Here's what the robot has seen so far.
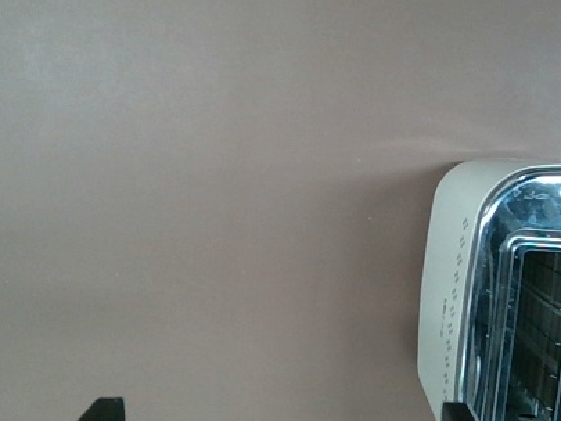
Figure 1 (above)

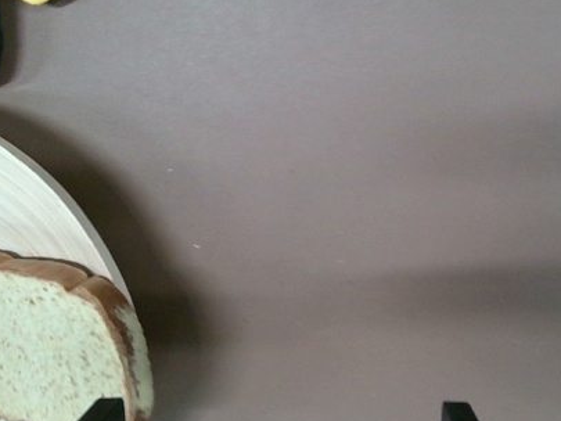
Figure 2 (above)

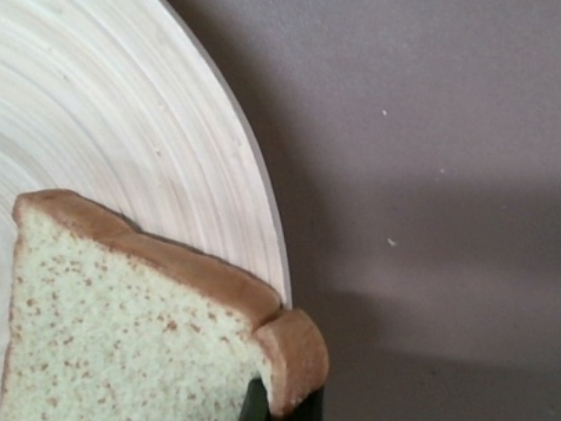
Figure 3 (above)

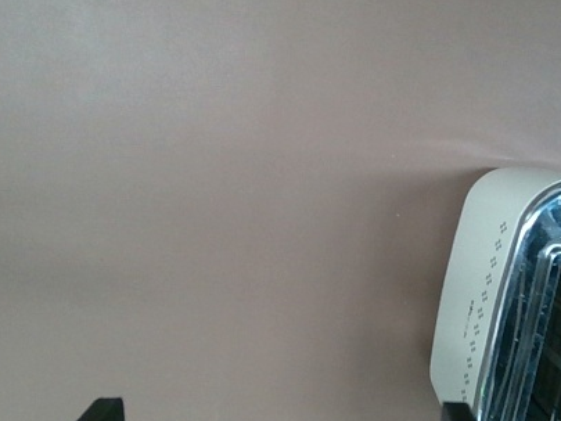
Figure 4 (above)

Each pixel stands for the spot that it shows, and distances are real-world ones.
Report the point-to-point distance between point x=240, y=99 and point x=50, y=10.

20 centimeters

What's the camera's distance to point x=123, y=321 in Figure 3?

17 centimeters

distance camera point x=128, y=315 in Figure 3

17 centimeters

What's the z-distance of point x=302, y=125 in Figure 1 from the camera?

52 centimeters

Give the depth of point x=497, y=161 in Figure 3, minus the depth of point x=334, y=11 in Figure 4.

-33 centimeters

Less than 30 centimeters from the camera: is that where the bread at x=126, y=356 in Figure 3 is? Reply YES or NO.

YES

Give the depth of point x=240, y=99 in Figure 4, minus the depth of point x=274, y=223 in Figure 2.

22 centimeters

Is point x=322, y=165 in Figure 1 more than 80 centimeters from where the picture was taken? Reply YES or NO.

NO

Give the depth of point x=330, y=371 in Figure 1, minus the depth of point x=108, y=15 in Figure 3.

39 centimeters

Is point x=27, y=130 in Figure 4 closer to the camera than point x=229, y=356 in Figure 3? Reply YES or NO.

NO

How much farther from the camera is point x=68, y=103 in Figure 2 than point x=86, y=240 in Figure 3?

16 centimeters

